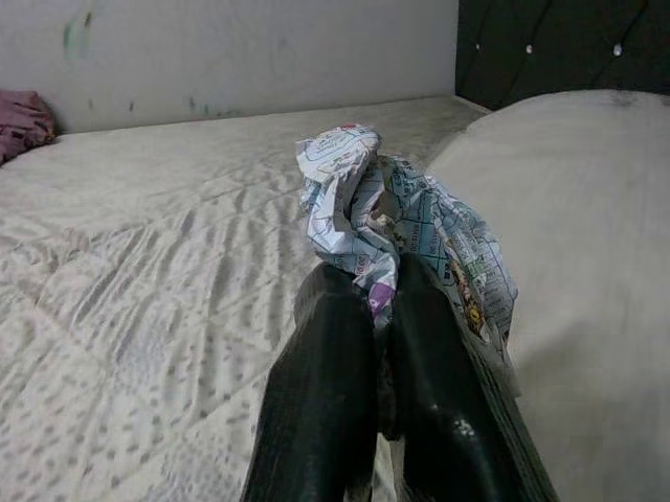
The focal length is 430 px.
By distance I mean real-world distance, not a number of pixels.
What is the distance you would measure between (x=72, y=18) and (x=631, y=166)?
1447 millimetres

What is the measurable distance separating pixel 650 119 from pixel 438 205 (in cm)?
33.7

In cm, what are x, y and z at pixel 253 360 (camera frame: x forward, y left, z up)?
(37.6, 7.3, -9.9)

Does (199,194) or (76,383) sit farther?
(199,194)

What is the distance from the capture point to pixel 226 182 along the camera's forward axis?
2.622 feet

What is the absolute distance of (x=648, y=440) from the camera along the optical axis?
17.5 centimetres

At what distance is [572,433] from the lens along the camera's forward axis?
0.189 metres

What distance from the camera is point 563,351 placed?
0.196 metres

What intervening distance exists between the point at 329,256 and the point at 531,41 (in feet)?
3.399

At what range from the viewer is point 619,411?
0.181m

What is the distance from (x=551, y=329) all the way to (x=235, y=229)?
1.612 ft

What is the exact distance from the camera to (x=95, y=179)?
2.894 ft

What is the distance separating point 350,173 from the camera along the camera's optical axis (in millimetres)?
90

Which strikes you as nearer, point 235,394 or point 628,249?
point 628,249

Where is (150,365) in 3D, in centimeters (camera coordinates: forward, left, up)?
(37.9, 16.6, -10.4)

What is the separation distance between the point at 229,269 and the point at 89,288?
166 mm

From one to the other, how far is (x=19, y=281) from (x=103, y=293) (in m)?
0.135

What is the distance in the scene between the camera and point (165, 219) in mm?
669

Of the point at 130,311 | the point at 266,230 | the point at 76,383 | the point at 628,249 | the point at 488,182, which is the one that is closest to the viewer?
the point at 628,249

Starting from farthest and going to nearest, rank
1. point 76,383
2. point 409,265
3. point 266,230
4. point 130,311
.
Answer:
1. point 266,230
2. point 130,311
3. point 76,383
4. point 409,265

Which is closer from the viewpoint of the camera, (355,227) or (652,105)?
(355,227)

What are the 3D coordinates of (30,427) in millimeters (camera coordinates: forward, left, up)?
(332, 237, -138)

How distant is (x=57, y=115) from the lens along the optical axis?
1.306m
